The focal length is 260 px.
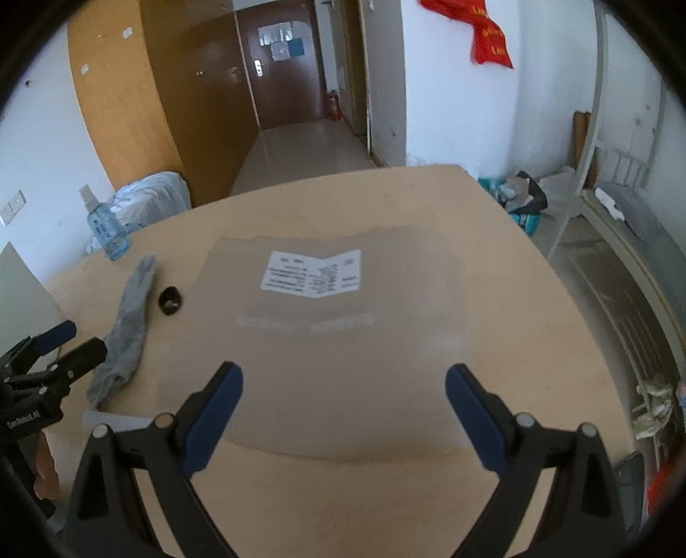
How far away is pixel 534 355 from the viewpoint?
0.15 m

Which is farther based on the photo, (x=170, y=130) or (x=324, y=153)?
(x=324, y=153)

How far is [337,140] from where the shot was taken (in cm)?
246.0

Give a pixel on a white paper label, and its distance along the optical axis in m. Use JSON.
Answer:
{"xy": [313, 273], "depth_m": 0.210}

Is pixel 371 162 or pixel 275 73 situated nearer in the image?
pixel 371 162

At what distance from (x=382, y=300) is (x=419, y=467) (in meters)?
0.12

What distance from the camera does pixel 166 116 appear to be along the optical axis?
936 millimetres

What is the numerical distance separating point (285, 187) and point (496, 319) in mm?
289

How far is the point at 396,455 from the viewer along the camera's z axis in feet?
0.41

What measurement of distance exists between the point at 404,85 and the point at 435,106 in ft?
0.65

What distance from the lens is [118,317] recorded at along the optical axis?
0.20m

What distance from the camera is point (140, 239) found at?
30.6cm

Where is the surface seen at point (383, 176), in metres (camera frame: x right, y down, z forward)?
(0.052, -0.150, 0.315)

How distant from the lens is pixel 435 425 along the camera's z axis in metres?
0.13

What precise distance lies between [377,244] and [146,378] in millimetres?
235

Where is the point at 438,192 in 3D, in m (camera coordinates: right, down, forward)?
(0.113, -0.119, 0.283)

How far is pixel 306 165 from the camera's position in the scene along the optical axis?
6.859ft

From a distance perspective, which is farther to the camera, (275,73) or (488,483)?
(275,73)

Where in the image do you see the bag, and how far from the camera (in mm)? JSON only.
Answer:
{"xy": [326, 344], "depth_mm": 172}
